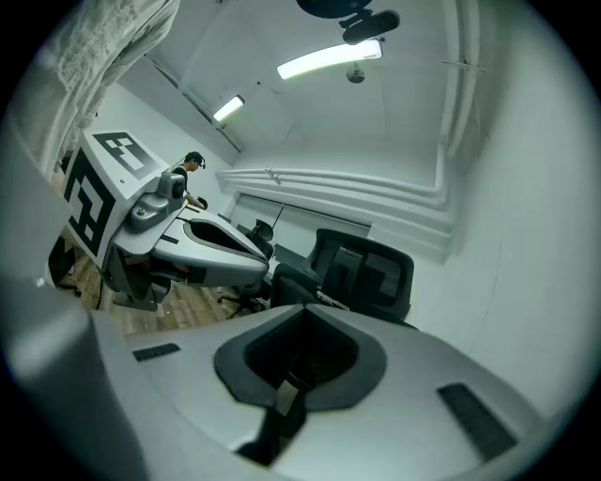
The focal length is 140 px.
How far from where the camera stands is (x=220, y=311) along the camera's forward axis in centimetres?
146.2

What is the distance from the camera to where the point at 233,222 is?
125.17 inches

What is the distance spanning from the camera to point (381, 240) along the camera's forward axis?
153.2 cm

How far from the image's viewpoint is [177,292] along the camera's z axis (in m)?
1.317

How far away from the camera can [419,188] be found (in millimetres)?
1040

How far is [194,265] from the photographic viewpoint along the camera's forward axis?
3.95 inches

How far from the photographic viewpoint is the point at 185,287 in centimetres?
148.9

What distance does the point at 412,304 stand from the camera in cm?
118.1
